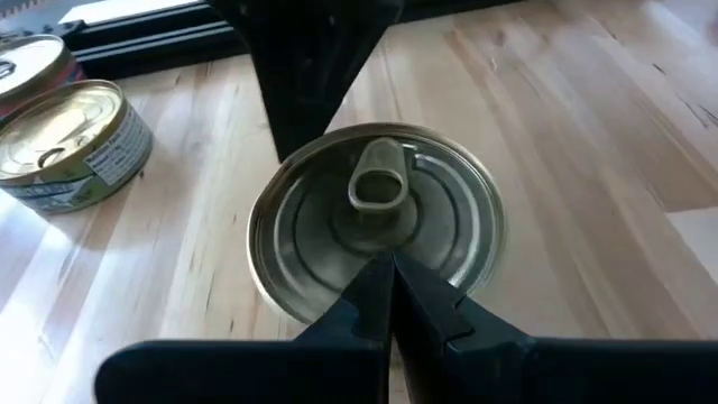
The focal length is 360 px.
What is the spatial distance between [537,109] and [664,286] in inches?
4.11

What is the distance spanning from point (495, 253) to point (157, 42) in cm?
29.5

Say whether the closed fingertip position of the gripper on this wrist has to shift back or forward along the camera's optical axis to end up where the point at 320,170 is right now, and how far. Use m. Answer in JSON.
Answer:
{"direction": "forward", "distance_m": 0.023}

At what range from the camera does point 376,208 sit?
12.0 cm

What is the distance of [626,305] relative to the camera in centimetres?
12.1

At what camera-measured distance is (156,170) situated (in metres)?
0.21

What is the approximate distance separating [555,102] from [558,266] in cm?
10.3

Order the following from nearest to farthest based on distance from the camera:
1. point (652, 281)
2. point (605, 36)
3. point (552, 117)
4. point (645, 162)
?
point (652, 281), point (645, 162), point (552, 117), point (605, 36)

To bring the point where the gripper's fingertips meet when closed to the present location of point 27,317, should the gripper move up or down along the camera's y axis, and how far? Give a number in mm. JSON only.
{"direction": "down", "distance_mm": 32}

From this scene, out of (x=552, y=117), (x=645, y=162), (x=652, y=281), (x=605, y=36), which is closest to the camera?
(x=652, y=281)

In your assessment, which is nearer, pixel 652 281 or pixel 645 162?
pixel 652 281

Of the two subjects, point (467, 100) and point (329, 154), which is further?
point (467, 100)

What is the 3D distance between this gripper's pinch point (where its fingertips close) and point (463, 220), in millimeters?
35

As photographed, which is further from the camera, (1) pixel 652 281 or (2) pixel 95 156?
(2) pixel 95 156

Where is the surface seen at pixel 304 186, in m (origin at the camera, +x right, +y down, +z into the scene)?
(-0.020, -0.007, 0.130)

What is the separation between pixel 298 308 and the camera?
11.4 cm

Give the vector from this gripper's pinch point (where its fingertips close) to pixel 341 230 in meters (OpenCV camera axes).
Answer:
(-0.017, -0.010, 0.016)

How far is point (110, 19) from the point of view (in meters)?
0.30

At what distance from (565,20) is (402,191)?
0.20 m

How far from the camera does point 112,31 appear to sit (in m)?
0.29

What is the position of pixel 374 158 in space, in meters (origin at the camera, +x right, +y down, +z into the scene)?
(0.004, -0.016, 0.128)

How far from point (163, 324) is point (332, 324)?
123mm

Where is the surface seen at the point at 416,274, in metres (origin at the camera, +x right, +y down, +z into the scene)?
(0.013, 0.016, 0.086)

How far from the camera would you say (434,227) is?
5.00 inches

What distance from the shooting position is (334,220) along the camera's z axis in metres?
0.13

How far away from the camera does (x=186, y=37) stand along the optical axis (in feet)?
0.91

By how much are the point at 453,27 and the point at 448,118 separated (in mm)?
95
